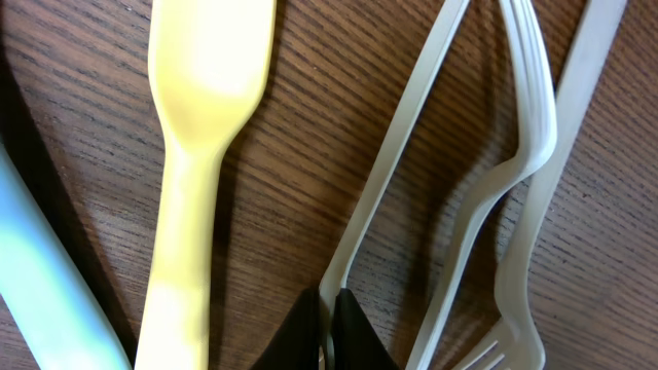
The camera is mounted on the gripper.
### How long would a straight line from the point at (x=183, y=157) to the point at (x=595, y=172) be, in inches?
4.8in

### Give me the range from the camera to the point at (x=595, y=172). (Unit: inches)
4.1in

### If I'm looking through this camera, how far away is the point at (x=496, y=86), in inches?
3.6in

